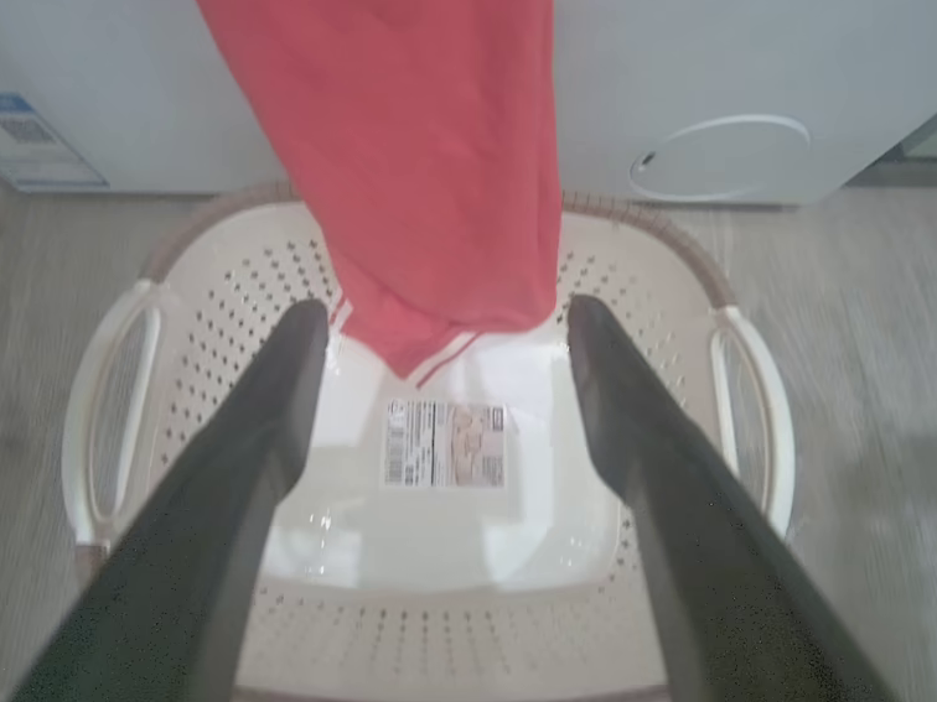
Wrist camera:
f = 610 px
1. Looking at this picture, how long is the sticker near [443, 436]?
8.6 cm
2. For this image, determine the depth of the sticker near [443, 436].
43.7 cm
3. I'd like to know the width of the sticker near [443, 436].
6.0 cm
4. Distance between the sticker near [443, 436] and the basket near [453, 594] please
10.3 cm
